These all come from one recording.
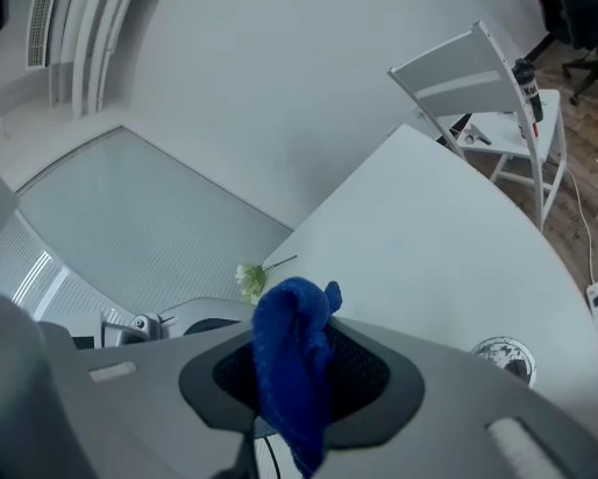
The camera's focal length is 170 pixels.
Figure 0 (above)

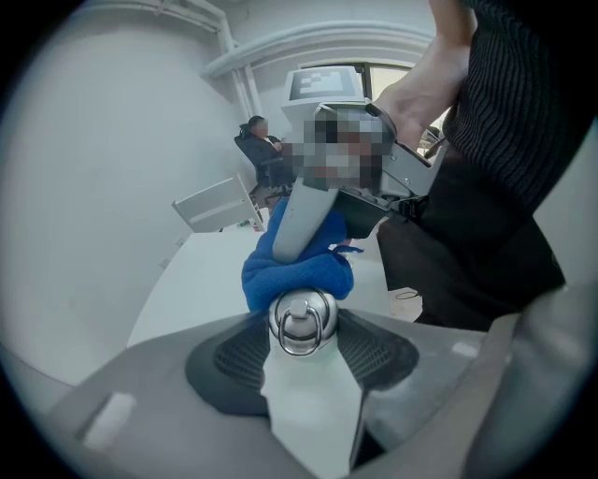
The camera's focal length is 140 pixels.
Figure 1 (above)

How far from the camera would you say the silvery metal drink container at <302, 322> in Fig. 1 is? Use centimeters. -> about 8.6 cm
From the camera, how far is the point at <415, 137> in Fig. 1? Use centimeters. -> about 10.3 cm
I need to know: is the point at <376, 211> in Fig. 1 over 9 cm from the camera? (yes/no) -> yes
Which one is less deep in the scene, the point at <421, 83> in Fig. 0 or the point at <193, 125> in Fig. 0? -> the point at <421, 83> in Fig. 0
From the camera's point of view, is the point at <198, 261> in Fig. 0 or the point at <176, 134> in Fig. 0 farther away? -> the point at <176, 134> in Fig. 0
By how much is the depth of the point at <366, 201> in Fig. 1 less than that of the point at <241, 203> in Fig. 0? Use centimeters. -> 120.2 cm
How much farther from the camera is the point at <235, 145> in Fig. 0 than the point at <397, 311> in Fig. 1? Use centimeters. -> 36.8 cm
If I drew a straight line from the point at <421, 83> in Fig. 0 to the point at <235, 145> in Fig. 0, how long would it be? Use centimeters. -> about 115.1 cm
